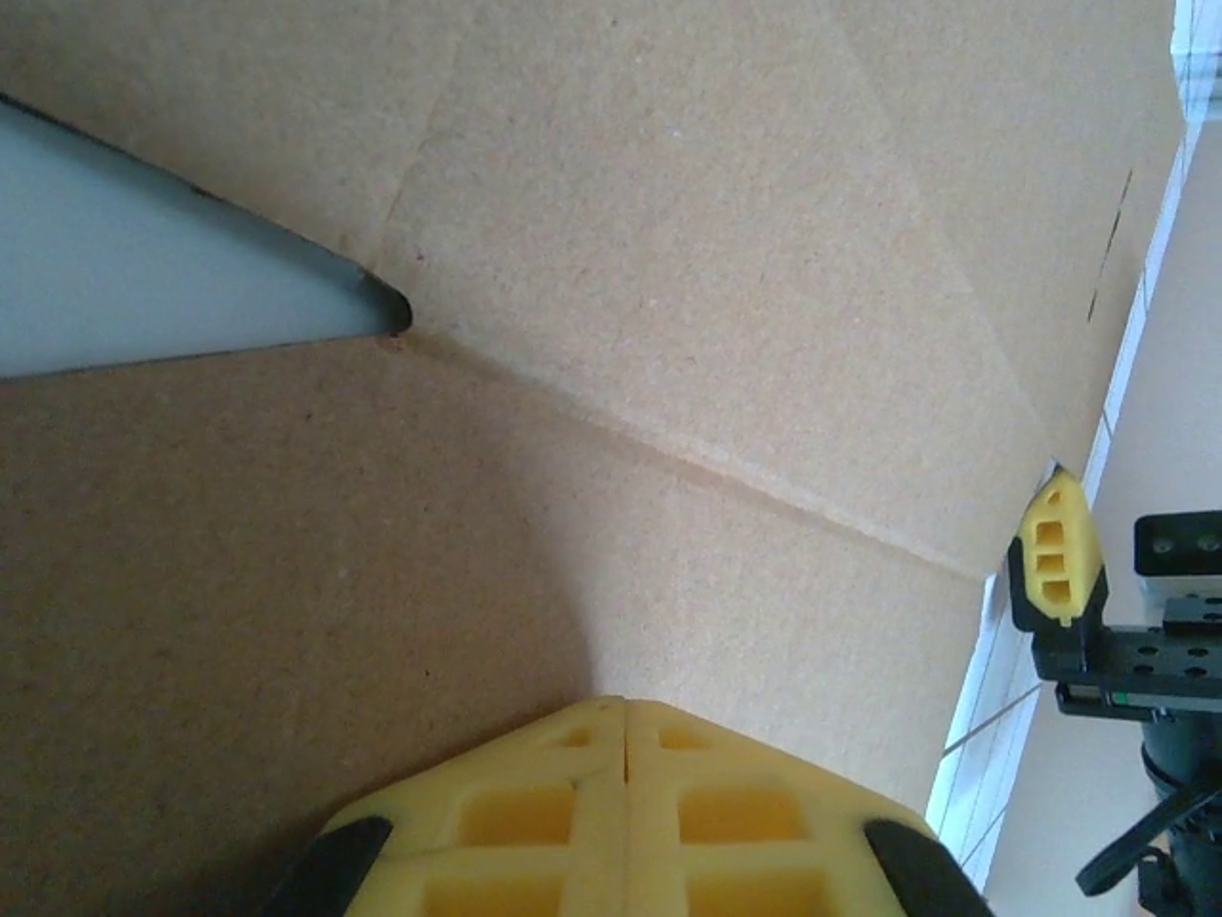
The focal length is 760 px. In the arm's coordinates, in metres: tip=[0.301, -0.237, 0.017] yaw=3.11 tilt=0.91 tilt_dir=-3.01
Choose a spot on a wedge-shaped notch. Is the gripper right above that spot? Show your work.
Wedge-shaped notch: pixel (153, 268)
Spot straight below the gripper: (570, 712)
Offset right in the image ≈ -0.039 m
Offset up in the image ≈ 0.059 m
Image right, in the arm's axes = (cos(yaw), sin(yaw)) = (cos(3.11), sin(3.11)) = (-1.000, 0.032)
Image up, in the arm's axes = (-sin(yaw), cos(yaw)) = (-0.032, -1.000)
Move = offset right × image right + offset up × image up = -0.039 × (-1.000, 0.032) + 0.059 × (-0.032, -1.000) = (0.037, -0.060) m
Target = tip + move = (0.301, -0.237) + (0.037, -0.060) = (0.338, -0.297) m
Distance to move = √(0.037² + (-0.060)²) = 0.070 m
Lined up (within 0.02 m)? 0.070 ≥ 0.02, so no
